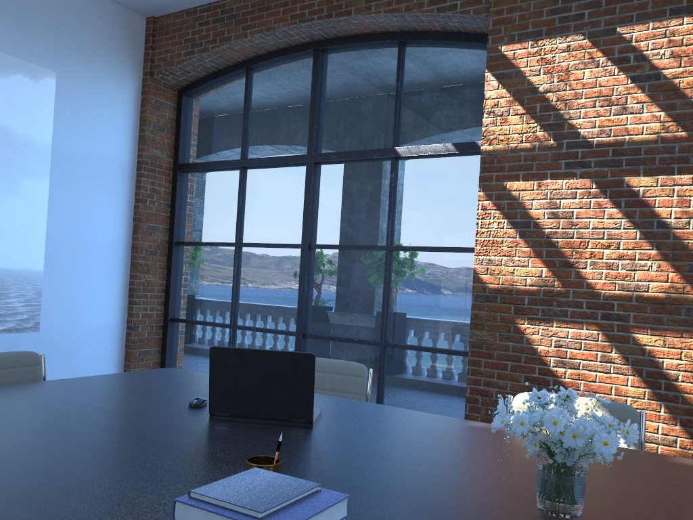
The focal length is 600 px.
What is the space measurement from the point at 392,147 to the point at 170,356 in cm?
332

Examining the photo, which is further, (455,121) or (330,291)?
(330,291)

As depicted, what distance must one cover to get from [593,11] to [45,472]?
161 inches

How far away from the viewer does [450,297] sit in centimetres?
491

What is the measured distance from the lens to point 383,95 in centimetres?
530

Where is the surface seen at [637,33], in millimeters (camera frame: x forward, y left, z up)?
(3806, -1849, 1589)

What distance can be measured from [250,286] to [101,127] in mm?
2118

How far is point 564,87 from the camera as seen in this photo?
4.03 meters

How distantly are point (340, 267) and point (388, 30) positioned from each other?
2.09m

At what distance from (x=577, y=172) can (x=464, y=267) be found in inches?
47.9

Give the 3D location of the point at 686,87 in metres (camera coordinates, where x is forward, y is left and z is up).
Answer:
(3.65, -2.07, 1.20)

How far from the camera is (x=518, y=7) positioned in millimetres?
4211

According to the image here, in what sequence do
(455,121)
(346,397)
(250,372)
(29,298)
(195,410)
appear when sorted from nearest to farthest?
(250,372) < (195,410) < (346,397) < (455,121) < (29,298)

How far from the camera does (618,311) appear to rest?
150 inches

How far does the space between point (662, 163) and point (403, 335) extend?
235 centimetres

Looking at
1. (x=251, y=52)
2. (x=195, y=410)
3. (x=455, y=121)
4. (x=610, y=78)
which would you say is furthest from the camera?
(x=251, y=52)

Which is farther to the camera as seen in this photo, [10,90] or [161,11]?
[161,11]

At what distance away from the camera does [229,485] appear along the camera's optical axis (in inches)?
47.1

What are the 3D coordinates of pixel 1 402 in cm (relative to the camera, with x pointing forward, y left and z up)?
(230, 132, -45)

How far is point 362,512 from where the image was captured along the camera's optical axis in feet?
4.60

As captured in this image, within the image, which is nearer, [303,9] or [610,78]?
[610,78]

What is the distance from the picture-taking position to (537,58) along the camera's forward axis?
13.5 ft

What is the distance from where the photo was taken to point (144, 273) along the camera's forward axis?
6.27 meters
